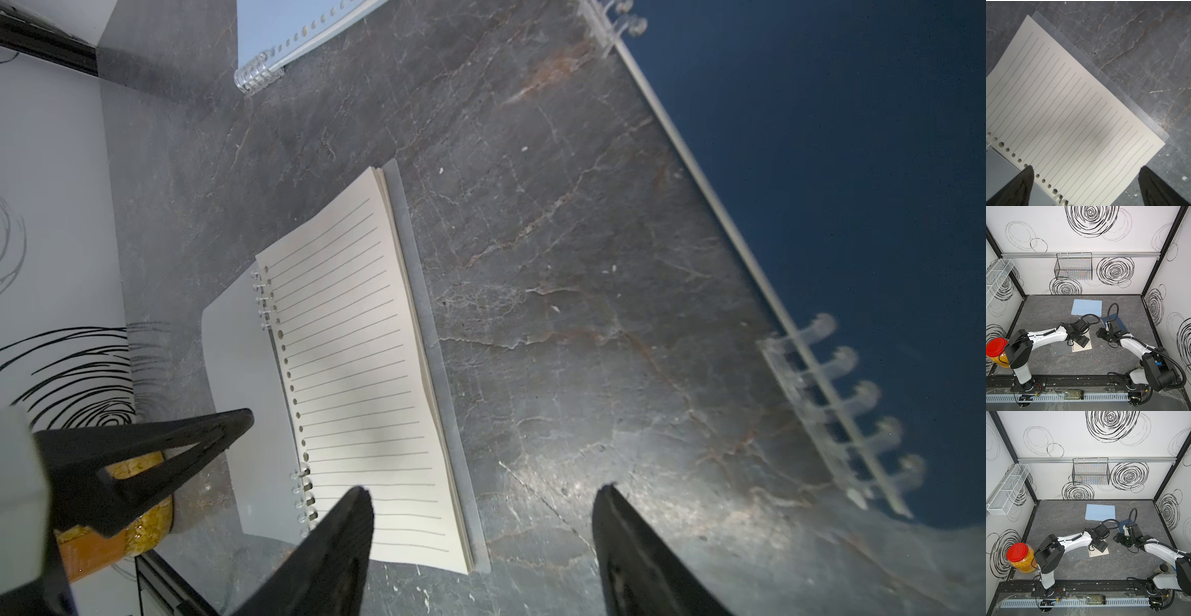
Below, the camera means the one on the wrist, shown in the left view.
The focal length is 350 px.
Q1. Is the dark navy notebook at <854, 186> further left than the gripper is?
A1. No

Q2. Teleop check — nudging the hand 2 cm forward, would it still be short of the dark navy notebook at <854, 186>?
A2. Yes

